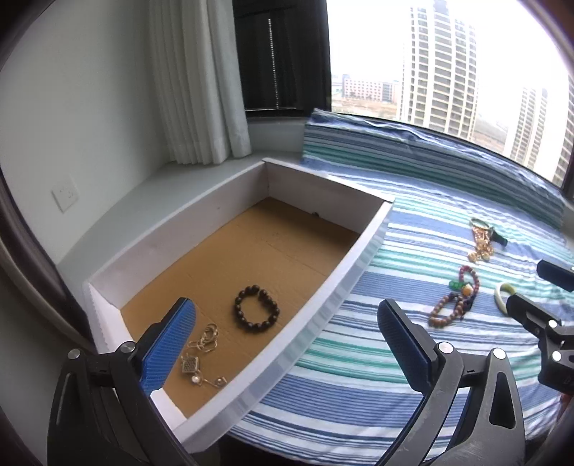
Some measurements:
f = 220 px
Prompt: With the square pendant at 190,365 as zero, what's the depth of the brown floor at 293,263, in cm? Just the number.
Response: 14.3

Prompt: With pixel 339,337 as zero, what's the depth of pixel 176,176, in cm? Just the number.
Response: 44.6

Prompt: With pixel 299,411 as zero, what's the depth of pixel 313,135, in cm? Just the number.
Response: 47.0

Prompt: What's the camera depth reading for pixel 322,150, in cm? Just the number.
Response: 68.8

Prompt: Where along the depth axis is pixel 143,165, counting from the camera, in cm? Just the number.
Response: 73.2

Prompt: Guess how far pixel 291,161 is from the lens. (Unit: cm) Just the number.
Response: 71.1

